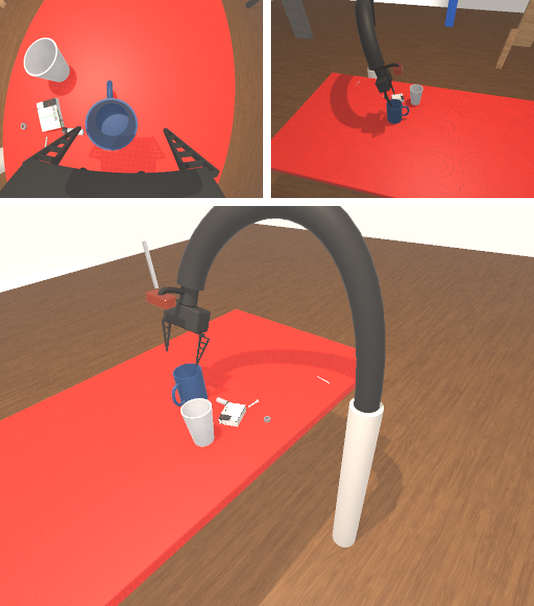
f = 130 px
* **the bolt @ 46,141–the box @ 50,114 distance:** 0.074 metres.
* **the battery @ 67,129 camera distance:** 0.265 metres.
* **the cup @ 43,60 depth estimate:** 0.234 metres.
* **viewer distance to the mug @ 111,122:** 0.288 metres.
* **the nut @ 24,126 → the battery @ 67,129 length:** 0.129 metres.
* **the bolt @ 46,141 distance from lens:** 0.261 metres.
